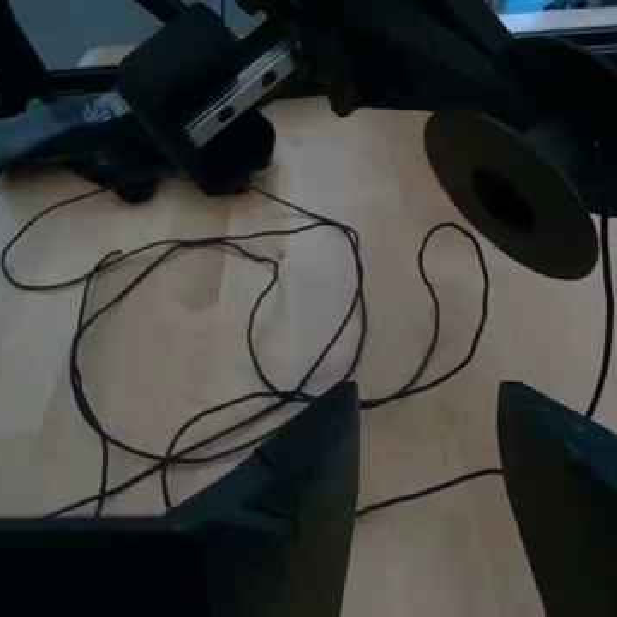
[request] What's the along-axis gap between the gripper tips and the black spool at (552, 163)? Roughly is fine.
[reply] 65 mm
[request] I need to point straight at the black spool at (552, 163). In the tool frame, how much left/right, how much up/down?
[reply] right: 39 mm and up: 40 mm
